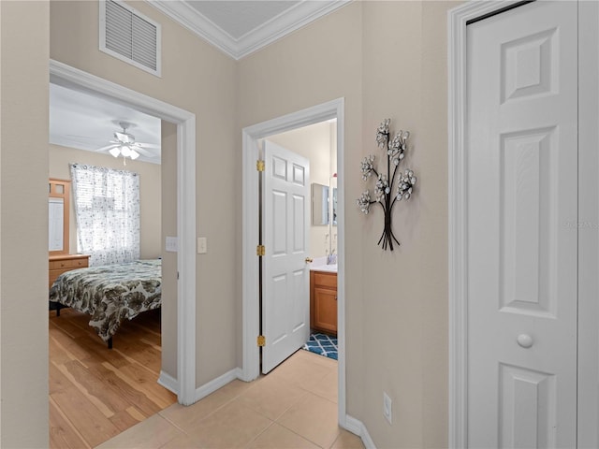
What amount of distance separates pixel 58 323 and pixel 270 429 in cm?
356

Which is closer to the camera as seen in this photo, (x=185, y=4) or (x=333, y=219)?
(x=185, y=4)

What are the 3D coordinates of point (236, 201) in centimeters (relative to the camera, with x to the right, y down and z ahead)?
(-53, -19, 236)

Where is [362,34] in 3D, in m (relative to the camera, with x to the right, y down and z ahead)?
(0.39, -1.17, 1.72)

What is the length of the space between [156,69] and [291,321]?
234 centimetres

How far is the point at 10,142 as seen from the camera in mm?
850

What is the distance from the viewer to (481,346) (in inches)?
43.1

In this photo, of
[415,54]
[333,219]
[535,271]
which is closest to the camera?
[535,271]

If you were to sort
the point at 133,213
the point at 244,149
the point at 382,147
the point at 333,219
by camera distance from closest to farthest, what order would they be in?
the point at 382,147 < the point at 244,149 < the point at 333,219 < the point at 133,213

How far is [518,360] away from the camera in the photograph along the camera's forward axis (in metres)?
1.02

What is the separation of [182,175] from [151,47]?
0.82 meters

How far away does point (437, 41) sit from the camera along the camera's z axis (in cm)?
115

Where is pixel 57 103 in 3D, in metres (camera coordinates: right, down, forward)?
(-2.79, -1.40, 3.24)

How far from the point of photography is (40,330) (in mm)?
906

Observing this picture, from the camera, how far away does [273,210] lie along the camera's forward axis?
2.52 m

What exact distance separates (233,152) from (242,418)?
1962mm

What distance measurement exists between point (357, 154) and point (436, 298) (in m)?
0.94

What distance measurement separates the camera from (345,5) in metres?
1.79

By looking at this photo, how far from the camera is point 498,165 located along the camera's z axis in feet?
3.45

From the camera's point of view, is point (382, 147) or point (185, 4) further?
point (185, 4)

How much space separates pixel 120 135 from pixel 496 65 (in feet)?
14.0

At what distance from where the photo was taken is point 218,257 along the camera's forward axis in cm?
223

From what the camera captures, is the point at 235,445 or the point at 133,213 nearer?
the point at 235,445
